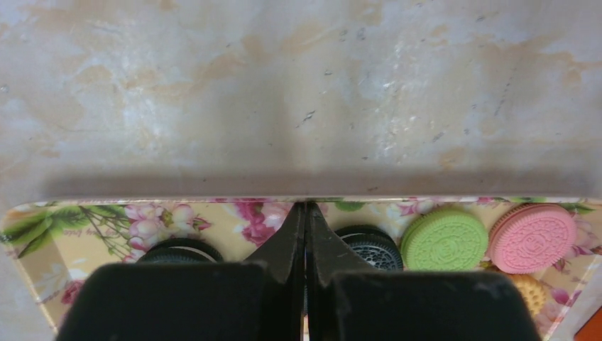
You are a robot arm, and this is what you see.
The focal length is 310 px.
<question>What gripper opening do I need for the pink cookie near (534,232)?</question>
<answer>~45 mm</answer>
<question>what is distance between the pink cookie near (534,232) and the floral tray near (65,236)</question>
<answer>~243 mm</answer>
